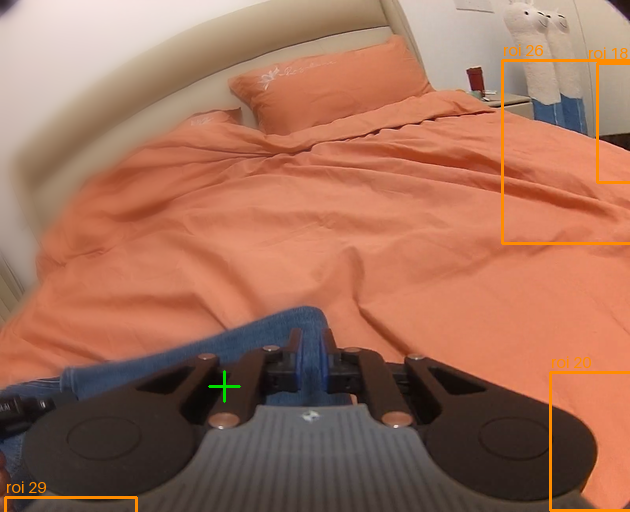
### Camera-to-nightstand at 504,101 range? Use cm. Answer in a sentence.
That's 93.7 cm.

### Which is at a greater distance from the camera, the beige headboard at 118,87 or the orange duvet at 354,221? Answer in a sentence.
The beige headboard is the farther one.

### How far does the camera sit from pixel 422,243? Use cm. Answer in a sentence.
The camera is 26.1 cm from pixel 422,243.

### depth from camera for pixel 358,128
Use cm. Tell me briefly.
Depth: 66.7 cm.

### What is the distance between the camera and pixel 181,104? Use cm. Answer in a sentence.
It's about 88.0 cm away.

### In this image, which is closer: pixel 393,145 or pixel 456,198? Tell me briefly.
Going with pixel 456,198.

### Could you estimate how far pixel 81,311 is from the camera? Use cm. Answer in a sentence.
It's about 39.4 cm away.

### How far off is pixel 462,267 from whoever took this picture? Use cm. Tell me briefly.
Estimated at 22.8 cm.

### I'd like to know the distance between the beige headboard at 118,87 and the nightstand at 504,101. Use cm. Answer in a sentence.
I get 158.9 cm.

